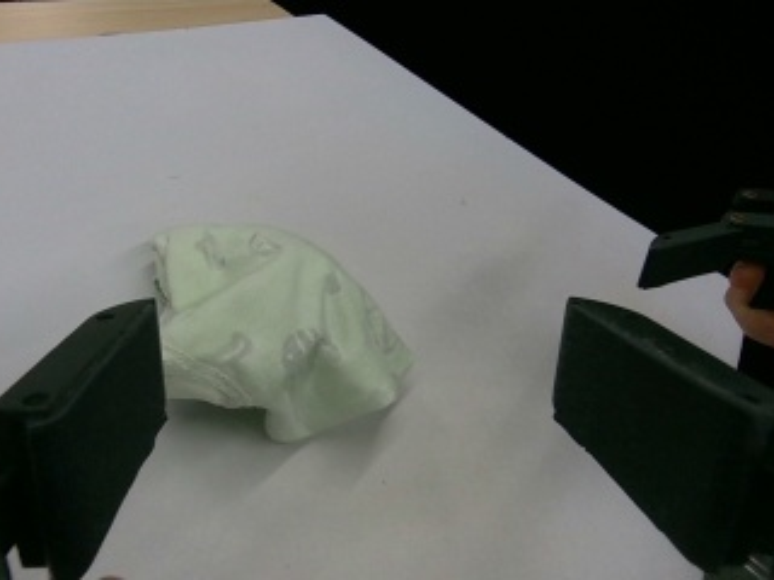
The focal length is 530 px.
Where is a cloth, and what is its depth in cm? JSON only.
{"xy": [274, 327], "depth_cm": 19.9}
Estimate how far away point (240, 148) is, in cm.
36.3
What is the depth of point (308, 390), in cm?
20.9
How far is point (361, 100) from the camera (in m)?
0.466
